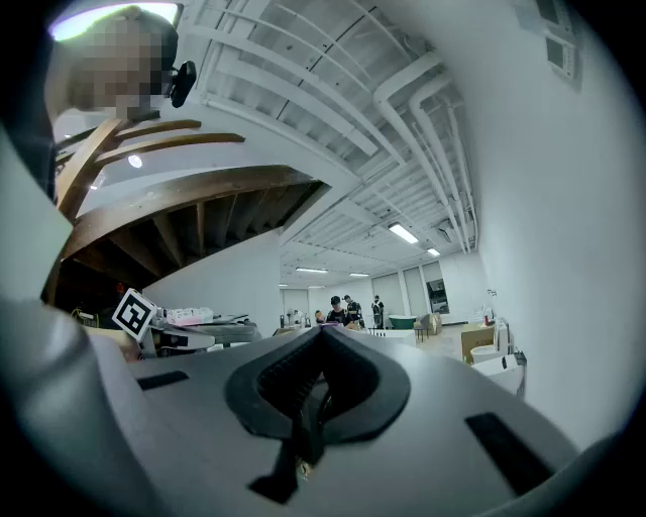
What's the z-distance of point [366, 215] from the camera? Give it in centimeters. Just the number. 233.5
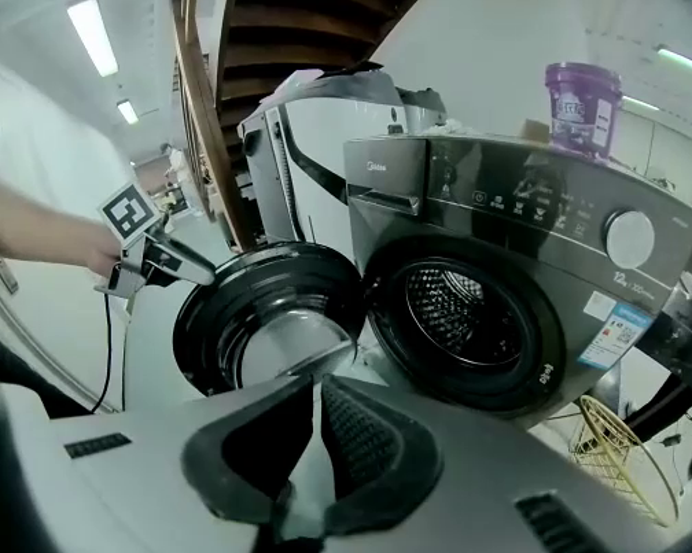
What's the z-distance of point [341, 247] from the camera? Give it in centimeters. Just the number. 80.1
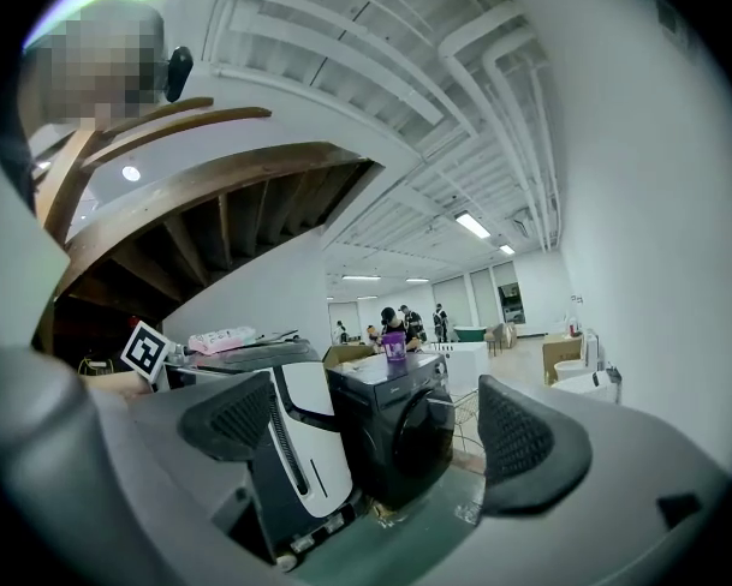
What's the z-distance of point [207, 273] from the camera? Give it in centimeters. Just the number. 136.7
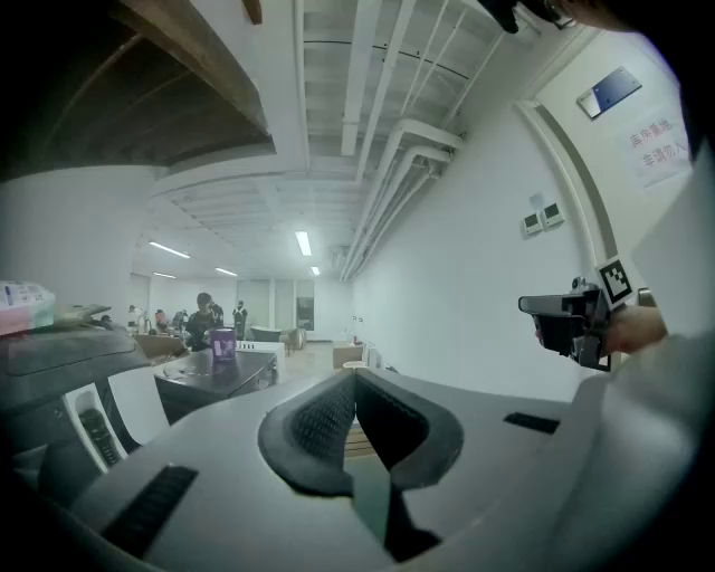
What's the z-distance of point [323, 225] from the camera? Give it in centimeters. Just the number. 276.3
